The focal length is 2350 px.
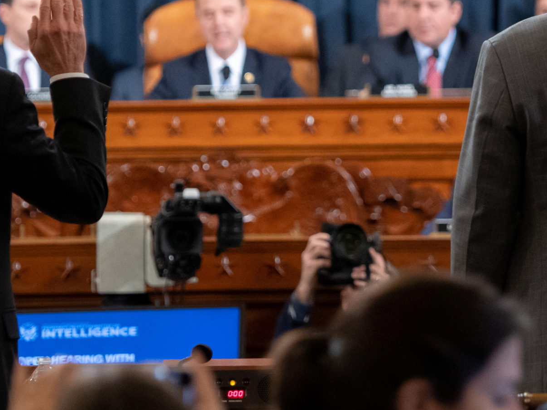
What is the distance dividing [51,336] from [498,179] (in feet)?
6.81

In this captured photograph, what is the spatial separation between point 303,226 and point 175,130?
1.41 meters

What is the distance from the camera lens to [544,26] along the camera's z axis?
403 cm

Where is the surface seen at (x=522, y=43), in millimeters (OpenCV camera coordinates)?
(426, -277, 4028)

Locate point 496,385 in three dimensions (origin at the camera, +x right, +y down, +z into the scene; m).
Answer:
(0.22, 0.18, 2.29)

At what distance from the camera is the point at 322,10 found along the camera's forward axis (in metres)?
15.1

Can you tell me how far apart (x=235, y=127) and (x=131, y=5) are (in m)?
6.56

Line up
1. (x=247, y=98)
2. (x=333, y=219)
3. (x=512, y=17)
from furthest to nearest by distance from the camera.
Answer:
(x=512, y=17), (x=247, y=98), (x=333, y=219)

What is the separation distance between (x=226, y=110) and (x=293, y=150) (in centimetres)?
35

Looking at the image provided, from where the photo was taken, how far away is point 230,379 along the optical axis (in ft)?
14.1

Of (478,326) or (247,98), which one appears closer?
(478,326)

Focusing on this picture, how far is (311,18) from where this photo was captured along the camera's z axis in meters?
13.5

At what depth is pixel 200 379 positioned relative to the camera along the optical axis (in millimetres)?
2200

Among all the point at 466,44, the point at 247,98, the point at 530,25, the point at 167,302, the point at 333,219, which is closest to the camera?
the point at 530,25

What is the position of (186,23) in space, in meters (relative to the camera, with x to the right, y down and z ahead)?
(-0.50, -1.06, 13.66)

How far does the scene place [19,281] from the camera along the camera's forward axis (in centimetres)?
652

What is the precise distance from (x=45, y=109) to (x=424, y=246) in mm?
2826

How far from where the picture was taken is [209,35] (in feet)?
39.9

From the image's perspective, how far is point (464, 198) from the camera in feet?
13.2

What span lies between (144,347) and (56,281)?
2.65 ft

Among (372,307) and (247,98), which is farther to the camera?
(247,98)

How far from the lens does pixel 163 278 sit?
19.8 feet

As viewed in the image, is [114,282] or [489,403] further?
[114,282]
